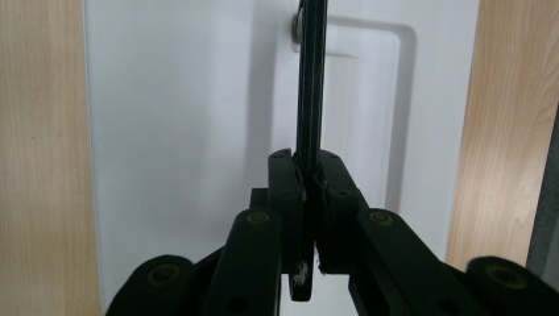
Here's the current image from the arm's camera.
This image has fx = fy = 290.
Question: So how far away from us is the surface at (121, 129) in this picture (cm)?
Answer: 24.7

Question: Which is farther from the spot the photo was taken from, the surface at (293, 206) or the surface at (450, 241)?
Answer: surface at (450, 241)

Question: is the surface at (92, 79) closer than 10 centimetres to the camera
Answer: no

Question: Roughly how far is the surface at (156, 183) from the surface at (92, 79) in the actual scene (cm)?
Answer: 10.1

Question: From the surface at (450, 241), how far is the surface at (53, 115) (cm)?
Answer: 41.9

Question: How far from the camera would you say the surface at (53, 115) is (cm)?
Answer: 23.8

Question: What distance separates the surface at (361, 238) from the camera (cm)?
Answer: 6.9

Question: Quick one: depth of the surface at (156, 183) (cm)?
Answer: 25.8

